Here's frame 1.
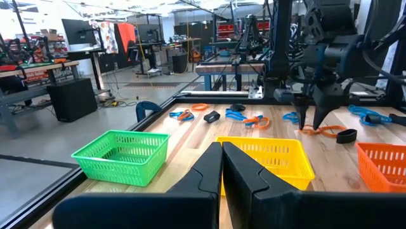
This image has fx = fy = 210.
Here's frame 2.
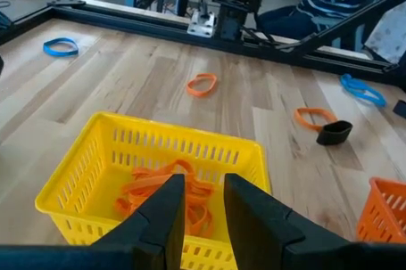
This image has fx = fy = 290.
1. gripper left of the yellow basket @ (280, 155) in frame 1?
yes
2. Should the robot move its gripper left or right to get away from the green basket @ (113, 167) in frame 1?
right
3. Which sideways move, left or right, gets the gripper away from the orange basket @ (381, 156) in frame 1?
left
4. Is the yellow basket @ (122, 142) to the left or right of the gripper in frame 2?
left
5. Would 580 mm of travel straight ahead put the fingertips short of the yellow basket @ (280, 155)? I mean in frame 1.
no
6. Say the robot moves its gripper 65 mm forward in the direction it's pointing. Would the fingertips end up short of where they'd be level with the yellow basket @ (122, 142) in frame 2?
yes
